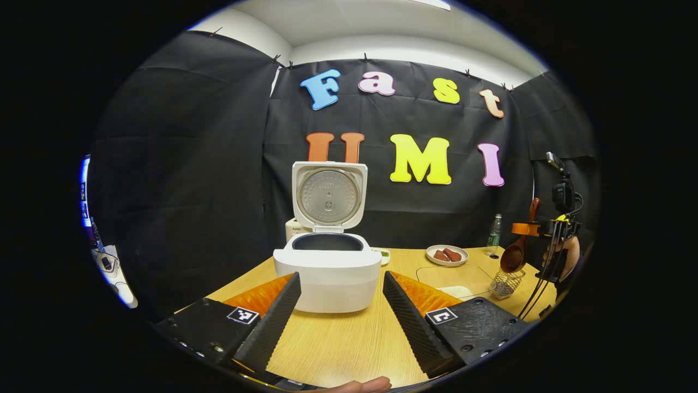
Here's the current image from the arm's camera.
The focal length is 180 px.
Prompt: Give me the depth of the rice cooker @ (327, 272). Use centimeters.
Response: 28.4

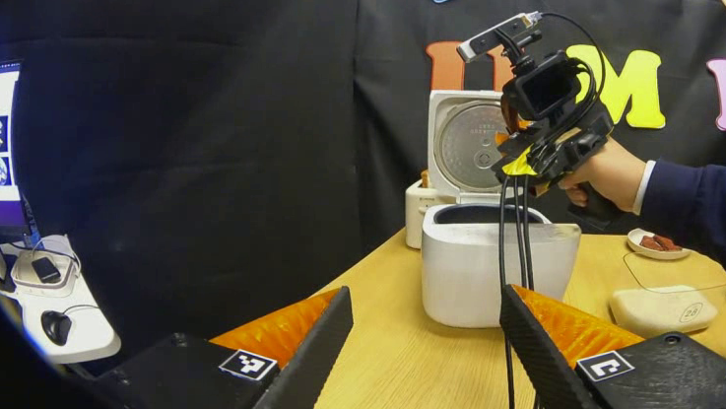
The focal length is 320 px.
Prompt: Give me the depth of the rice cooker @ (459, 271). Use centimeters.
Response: 37.1

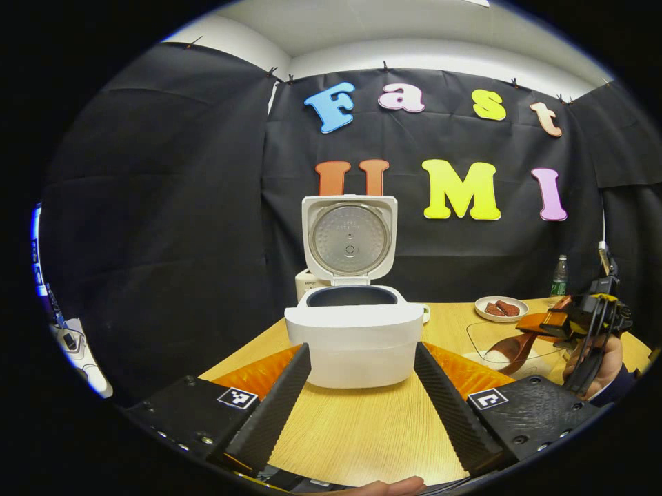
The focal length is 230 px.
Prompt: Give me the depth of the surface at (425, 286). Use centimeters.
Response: 83.9

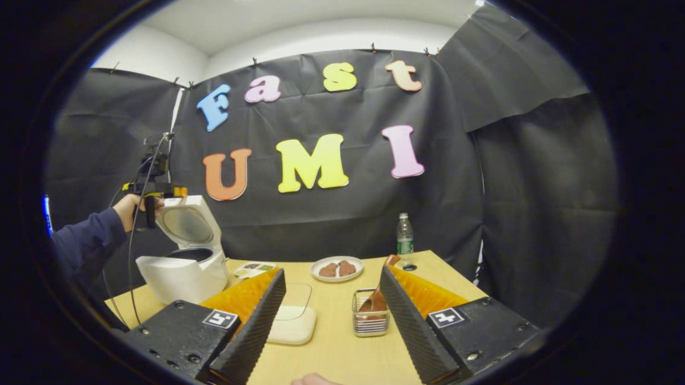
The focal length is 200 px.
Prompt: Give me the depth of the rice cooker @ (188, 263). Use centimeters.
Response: 31.8

